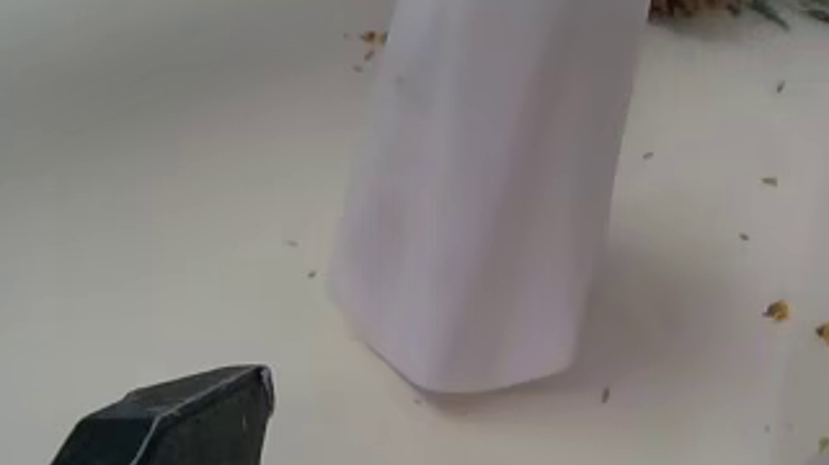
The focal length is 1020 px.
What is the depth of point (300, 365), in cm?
28.2
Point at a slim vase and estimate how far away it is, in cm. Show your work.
Pixel: (489, 96)
Edges: (378, 70), (622, 127)
Size in pixels = sqrt((622 - 378)^2 + (127 - 70)^2) = 251 px
Real size ≈ 5.5 cm
Distance from the camera = focal length * real size / size in pixels = 1020 * 5.5 / 251 = 22.4 cm
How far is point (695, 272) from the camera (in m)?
0.328
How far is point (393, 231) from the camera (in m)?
0.248
